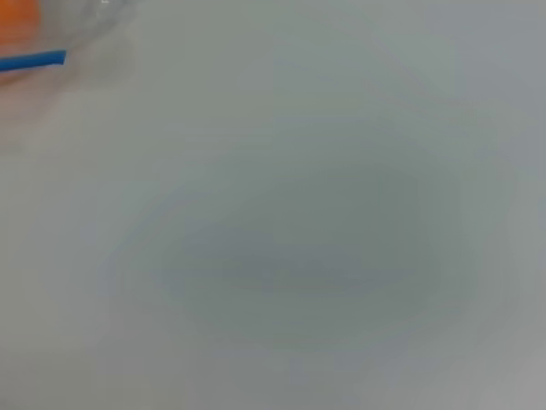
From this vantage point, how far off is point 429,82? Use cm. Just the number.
53.1
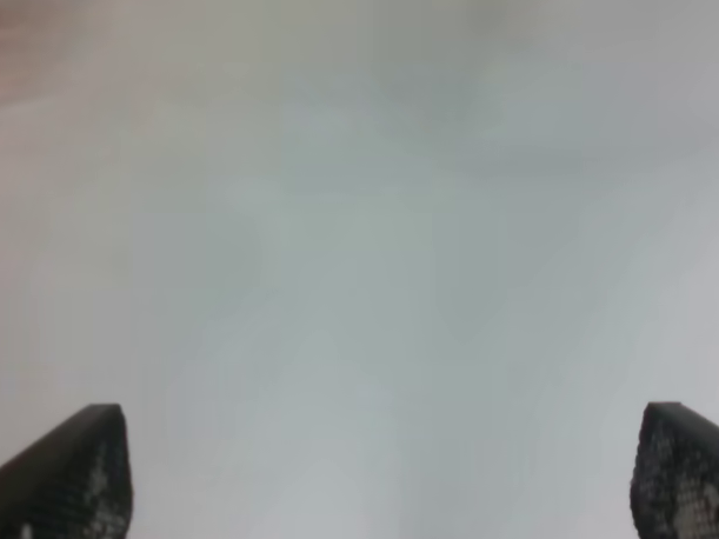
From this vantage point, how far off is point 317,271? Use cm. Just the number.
25.4
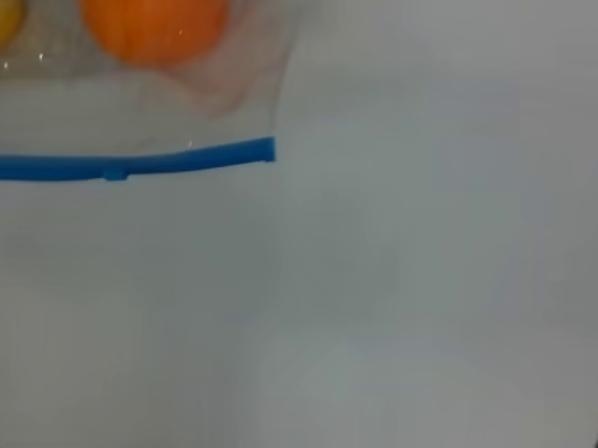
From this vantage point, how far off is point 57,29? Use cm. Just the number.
47.7
